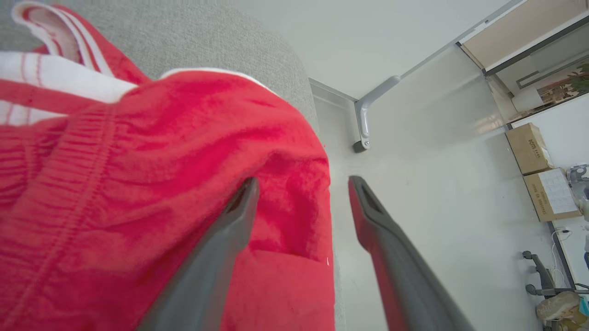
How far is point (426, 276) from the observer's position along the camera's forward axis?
0.202 feet

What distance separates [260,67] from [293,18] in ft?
0.959

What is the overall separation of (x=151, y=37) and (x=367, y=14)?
0.461 m

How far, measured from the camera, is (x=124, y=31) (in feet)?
0.560

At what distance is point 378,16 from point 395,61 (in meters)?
0.165

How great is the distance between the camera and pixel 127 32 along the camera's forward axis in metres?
0.173

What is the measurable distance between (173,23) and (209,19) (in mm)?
49

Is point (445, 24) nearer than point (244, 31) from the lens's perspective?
No

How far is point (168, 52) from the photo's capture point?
0.192 meters

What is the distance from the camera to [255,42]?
284mm

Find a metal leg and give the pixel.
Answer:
[362,115]

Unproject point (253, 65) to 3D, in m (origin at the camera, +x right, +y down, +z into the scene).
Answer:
(-0.047, -0.116, 0.263)

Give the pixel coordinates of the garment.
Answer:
[138, 184]

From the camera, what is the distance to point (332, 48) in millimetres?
574

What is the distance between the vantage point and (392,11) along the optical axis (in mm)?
477

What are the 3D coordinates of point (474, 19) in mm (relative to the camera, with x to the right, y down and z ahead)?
(412, -335, 496)

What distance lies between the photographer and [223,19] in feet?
0.848
